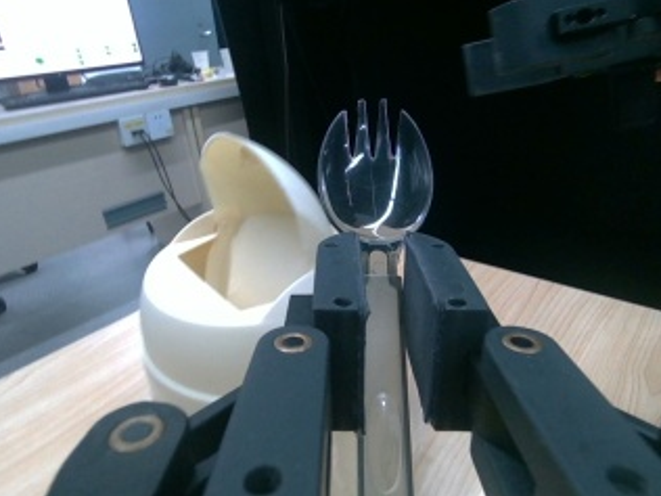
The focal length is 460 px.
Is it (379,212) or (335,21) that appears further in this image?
(335,21)

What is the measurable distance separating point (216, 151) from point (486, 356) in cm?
18.2

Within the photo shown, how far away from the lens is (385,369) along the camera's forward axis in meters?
0.09

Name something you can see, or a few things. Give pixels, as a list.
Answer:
- bin [229,300]
- clear plastic spork [373,185]

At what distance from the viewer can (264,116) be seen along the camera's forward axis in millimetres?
1326

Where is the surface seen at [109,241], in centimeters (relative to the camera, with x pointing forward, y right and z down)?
(214.0, -103.8, -3.0)

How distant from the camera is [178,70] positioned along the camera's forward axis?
167.4 centimetres

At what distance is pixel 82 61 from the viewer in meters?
1.53

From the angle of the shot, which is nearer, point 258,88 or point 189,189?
point 258,88

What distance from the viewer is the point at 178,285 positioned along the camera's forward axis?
0.21m

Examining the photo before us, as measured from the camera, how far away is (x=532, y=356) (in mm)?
66

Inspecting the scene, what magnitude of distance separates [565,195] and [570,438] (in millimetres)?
928

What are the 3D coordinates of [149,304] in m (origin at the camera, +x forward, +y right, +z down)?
(0.201, -0.080, 0.025)

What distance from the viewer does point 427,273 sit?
0.286 feet

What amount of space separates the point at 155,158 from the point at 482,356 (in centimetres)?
154.9

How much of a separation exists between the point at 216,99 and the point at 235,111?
3.44 inches

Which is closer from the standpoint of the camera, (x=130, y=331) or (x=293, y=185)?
(x=293, y=185)

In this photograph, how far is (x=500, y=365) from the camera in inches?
2.56
